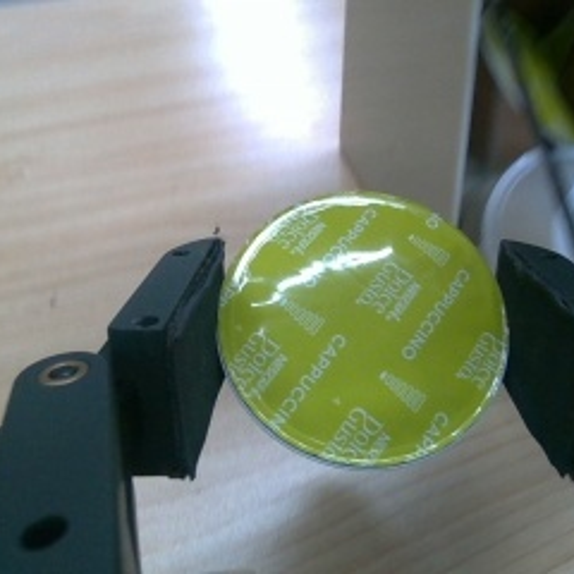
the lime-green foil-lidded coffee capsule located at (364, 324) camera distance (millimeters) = 82
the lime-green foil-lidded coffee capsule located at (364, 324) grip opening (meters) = 0.047
